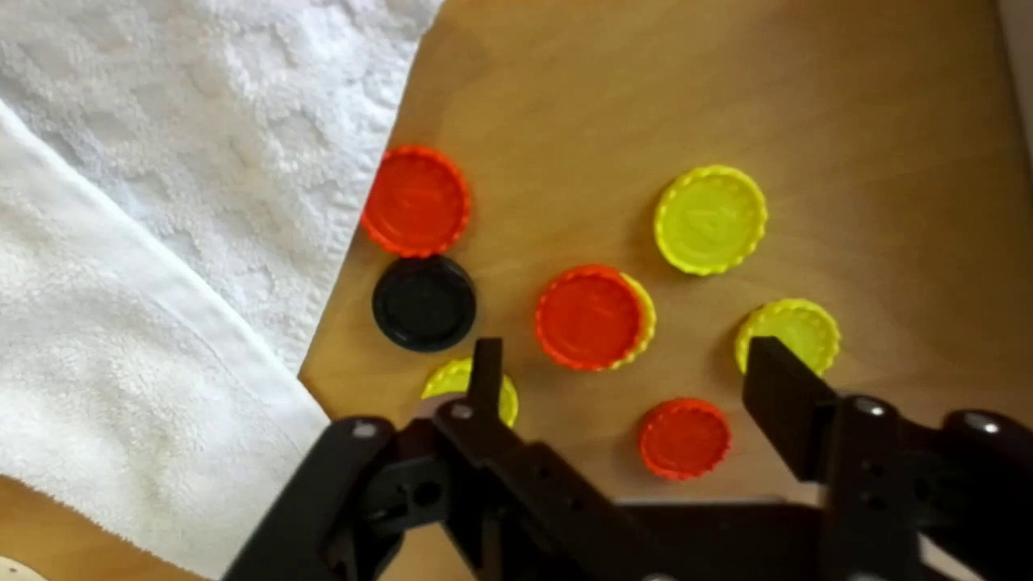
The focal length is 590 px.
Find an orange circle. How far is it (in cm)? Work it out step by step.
Position in the image: (589, 318)
Endpoints: (535, 317), (641, 317)
Apparent span = 641 - 535 = 106 px
Actual span ~ 3.3 cm
Distance = focal length * actual span / apparent span = 590 * 3.3 / 106 = 18.4 cm
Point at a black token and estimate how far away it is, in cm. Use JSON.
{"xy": [424, 304], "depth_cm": 18.1}
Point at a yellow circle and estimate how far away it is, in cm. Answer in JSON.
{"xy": [647, 328], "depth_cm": 17.9}
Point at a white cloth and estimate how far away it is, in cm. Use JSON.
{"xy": [201, 201], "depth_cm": 16.4}
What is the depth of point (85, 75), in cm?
14.0
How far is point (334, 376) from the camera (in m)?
0.197
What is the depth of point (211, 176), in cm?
15.9
